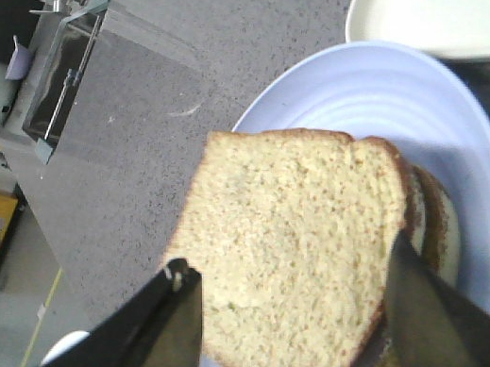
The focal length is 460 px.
Best lateral move for the gripper to clear the white tray at (x=450, y=2): left.
Horizontally in the image, the white tray at (x=450, y=2) is, relative to the bread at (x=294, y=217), to the right.
Sliding the bread over to the white tray at (x=450, y=2) would move it in the image in this vertical direction: up.
